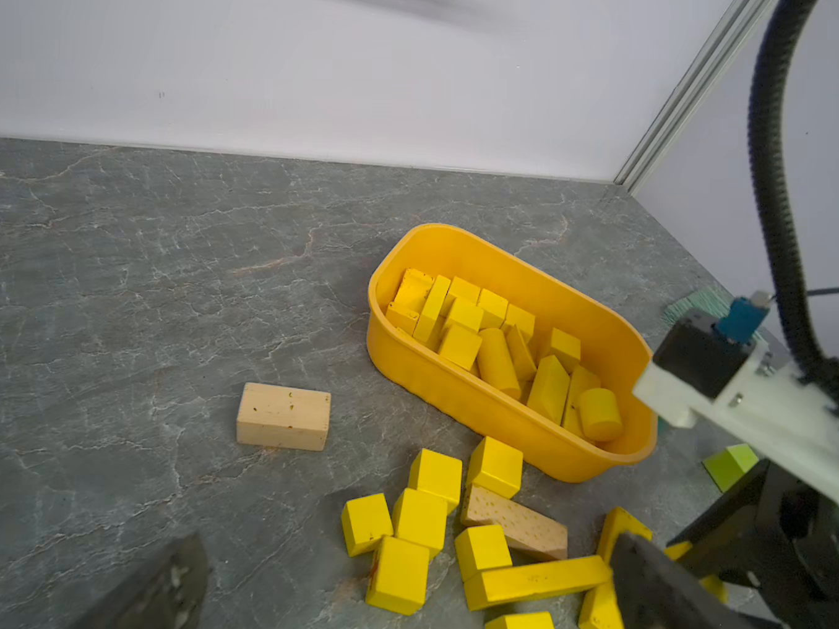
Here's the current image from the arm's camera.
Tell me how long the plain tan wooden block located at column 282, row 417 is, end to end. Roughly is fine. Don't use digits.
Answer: two inches
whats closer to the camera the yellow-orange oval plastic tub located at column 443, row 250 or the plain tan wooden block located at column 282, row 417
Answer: the plain tan wooden block
